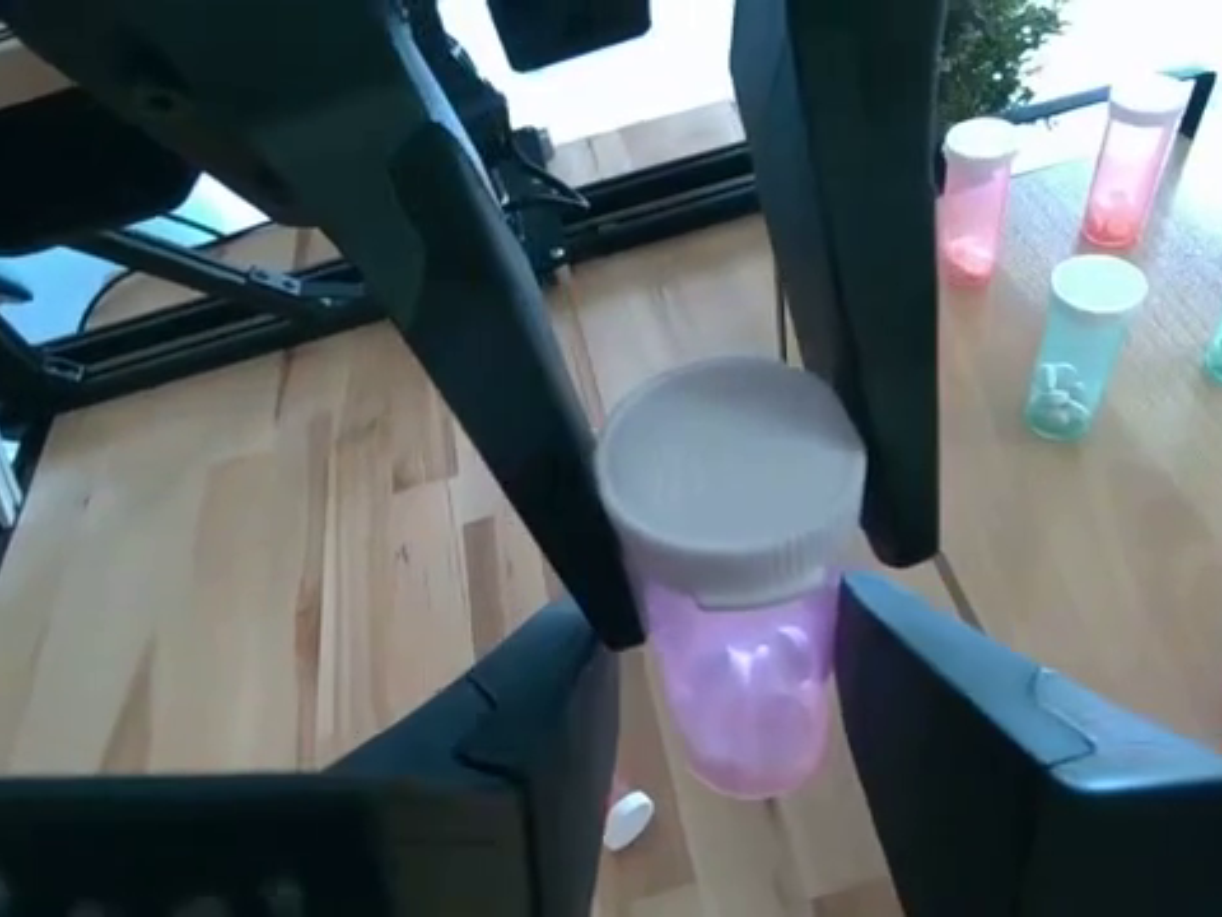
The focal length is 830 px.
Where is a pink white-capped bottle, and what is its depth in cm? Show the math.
Location: (981, 141)
Edge pixels: (965, 285), (984, 117)
Size in pixels = √((984 - 965)² + (285 - 117)²) = 169 px
True size ≈ 6.5 cm
Depth = focal length × true size / size in pixels = 830 × 6.5 / 169 = 31.9 cm
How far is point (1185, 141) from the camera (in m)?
0.378
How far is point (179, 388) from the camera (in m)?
0.622
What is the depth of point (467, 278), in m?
0.082
